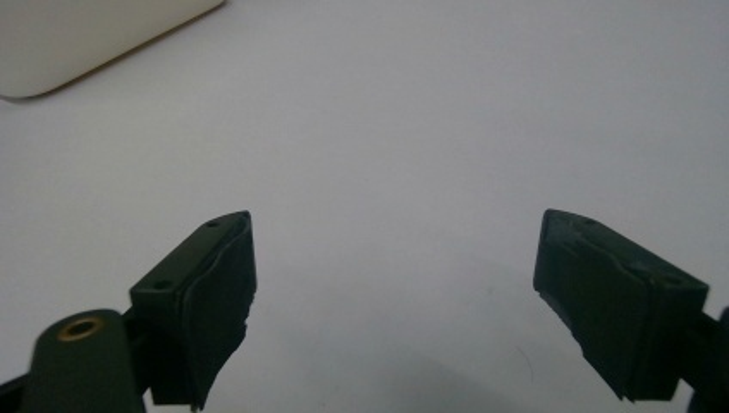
Q1. Which is farther out, the bin at pixel 85,40 or point 454,315? Tell me briefly.
A1. The bin at pixel 85,40.

Q2. i need the depth for point 291,166
A rough figure will do. Tell me briefly.
A2. Around 208mm.

Q3. I'm trying to figure out if point 300,49 or point 308,336 is closer to the camera. Which? Tell me briefly.
A3. It's point 308,336.

Q4. Tell me the distance between the camera and point 365,324. A rough figure will do. Tell me briefly.
A4. Depth: 141mm.

Q5. Camera distance of point 483,346? A rough figure will do. Tell me briefly.
A5. 131mm.

